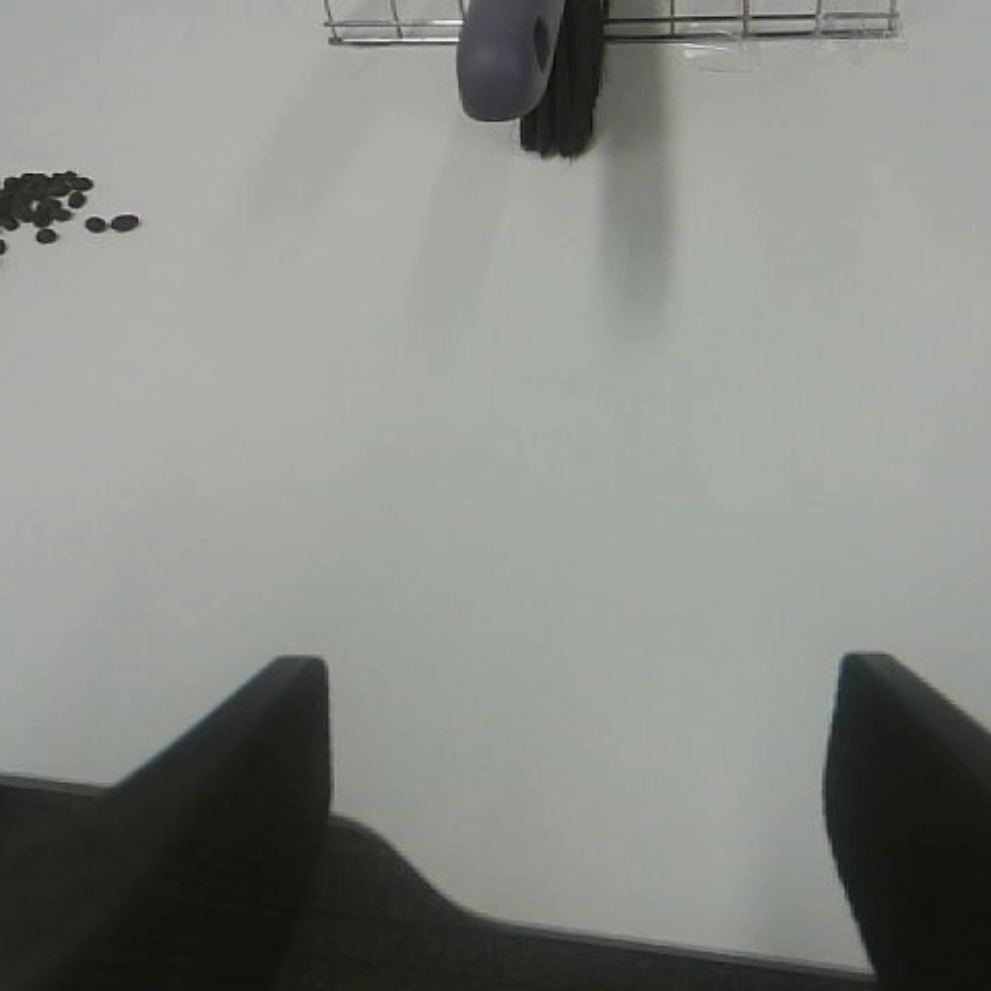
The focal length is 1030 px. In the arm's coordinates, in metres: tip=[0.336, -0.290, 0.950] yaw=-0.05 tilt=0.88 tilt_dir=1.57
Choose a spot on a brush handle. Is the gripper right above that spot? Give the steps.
Brush handle: at (508, 36)
Where the gripper would land: (604, 925)
Gap right in the image ≈ -0.026 m
Gap up in the image ≈ 0.253 m
Image right, in the arm's axes = (cos(yaw), sin(yaw)) = (cos(-0.05), sin(-0.05)) = (0.999, -0.050)
Image up, in the arm's axes = (-sin(yaw), cos(yaw)) = (0.050, 0.999)
Move = gap right · image right + gap up · image up = -0.026 · (0.999, -0.050) + 0.253 · (0.050, 0.999) = (-0.013, 0.254) m
Target = tip + move = (0.336, -0.290) + (-0.013, 0.254) = (0.323, -0.036) m
Distance to move = √((-0.013)² + 0.254²) = 0.254 m
Lined up (within 0.02 m)? 0.254 ≥ 0.02, so no
